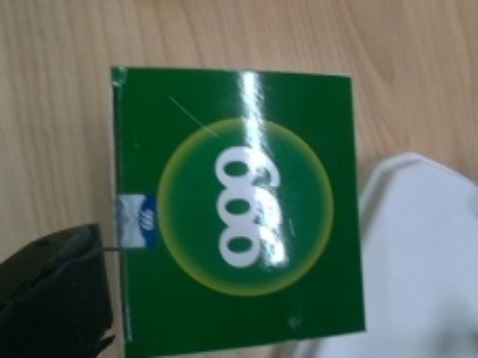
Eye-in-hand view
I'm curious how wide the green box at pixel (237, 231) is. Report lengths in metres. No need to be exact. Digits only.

0.07

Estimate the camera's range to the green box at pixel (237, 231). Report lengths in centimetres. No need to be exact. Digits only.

14

